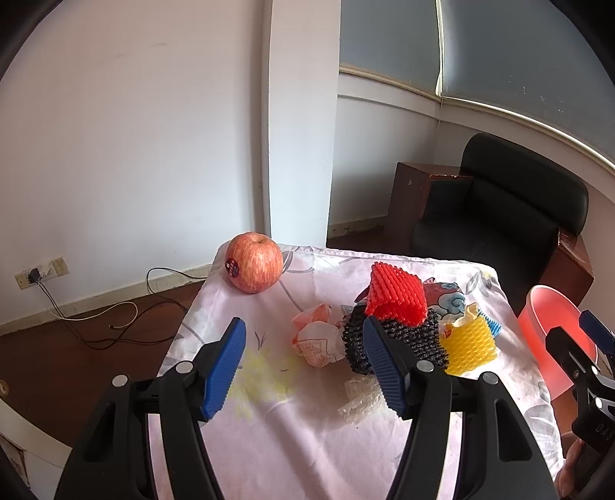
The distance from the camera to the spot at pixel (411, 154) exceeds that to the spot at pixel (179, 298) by 41.6 centimeters.
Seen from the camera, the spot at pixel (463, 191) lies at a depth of 96.4 centimeters.
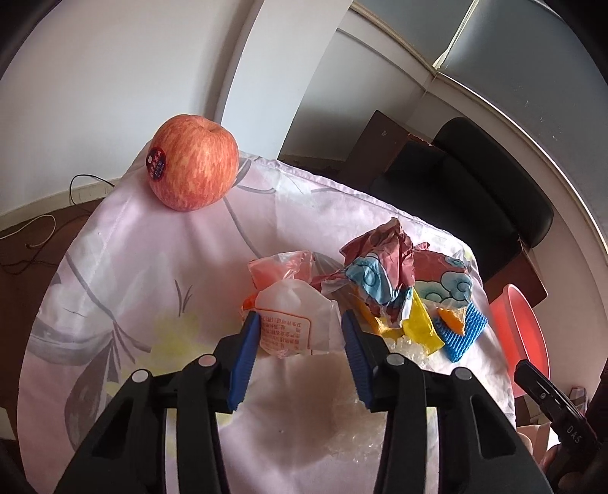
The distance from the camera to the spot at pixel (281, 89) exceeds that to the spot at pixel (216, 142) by 49.2 centimeters.
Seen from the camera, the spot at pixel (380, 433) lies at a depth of 9.8 centimeters.
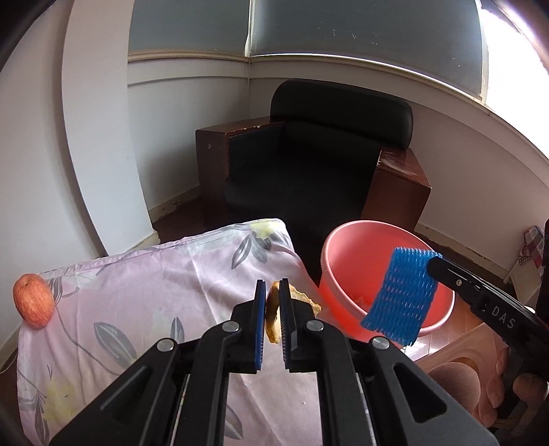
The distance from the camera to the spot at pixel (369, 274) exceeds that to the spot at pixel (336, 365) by 34.2 centimeters.
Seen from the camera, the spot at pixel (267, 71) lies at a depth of 116.1 centimeters.
